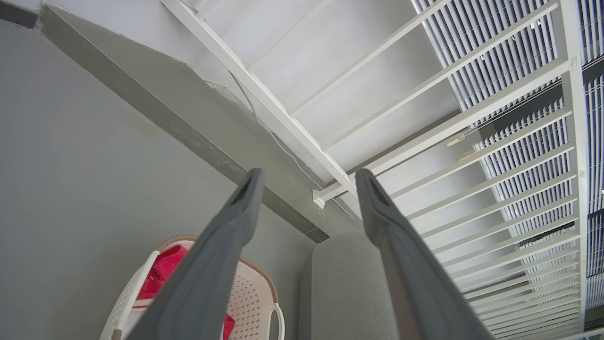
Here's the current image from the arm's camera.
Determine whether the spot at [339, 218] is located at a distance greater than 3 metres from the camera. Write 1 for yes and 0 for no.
0
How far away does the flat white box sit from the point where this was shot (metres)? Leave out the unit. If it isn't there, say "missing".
missing
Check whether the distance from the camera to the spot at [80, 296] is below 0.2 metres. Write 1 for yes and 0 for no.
0
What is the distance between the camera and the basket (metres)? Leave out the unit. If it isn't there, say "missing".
0.52
